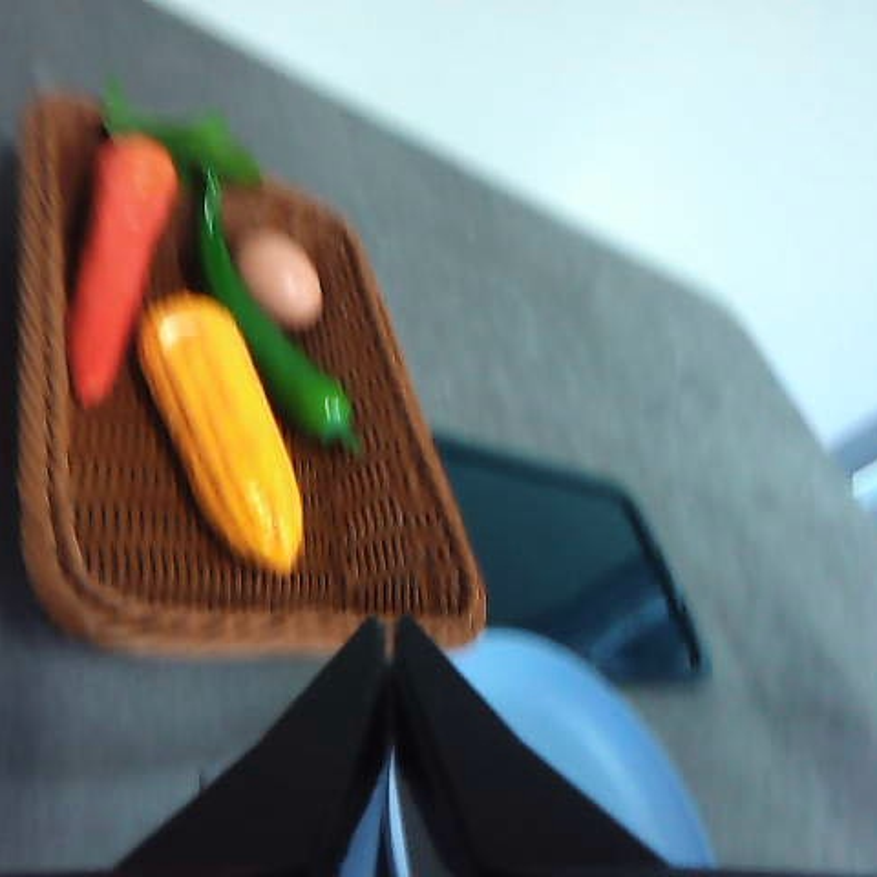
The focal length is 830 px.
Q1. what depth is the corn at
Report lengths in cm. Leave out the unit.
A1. 34.6

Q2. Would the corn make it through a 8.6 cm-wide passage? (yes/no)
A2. Yes

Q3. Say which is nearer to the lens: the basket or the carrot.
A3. basket

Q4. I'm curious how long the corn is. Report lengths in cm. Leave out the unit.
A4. 13.9

